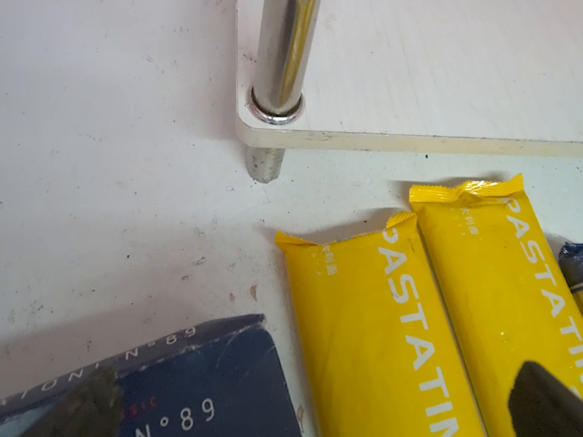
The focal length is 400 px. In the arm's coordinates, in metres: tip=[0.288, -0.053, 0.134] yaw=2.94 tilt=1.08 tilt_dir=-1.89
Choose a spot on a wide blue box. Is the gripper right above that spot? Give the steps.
Wide blue box: at (201, 430)
Where the gripper would land: (271, 417)
Offset right in the image ~ -0.025 m
Offset up in the image ~ -0.003 m
Image right, in the arm's axes = (cos(yaw), sin(yaw)) = (cos(2.94), sin(2.94)) = (-0.980, 0.200)
Image up, in the arm's axes = (-sin(yaw), cos(yaw)) = (-0.200, -0.980)
Move = offset right * image right + offset up * image up = -0.025 * (-0.980, 0.200) + (-0.003) * (-0.200, -0.980) = (0.025, -0.002) m
New position = tip + move = (0.288, -0.053) + (0.025, -0.002) = (0.313, -0.055) m
Distance to move = sqrt(0.025**2 + (-0.002)**2) = 0.025 m
Lined up (within 0.02 m)? 0.025 >= 0.02, so no
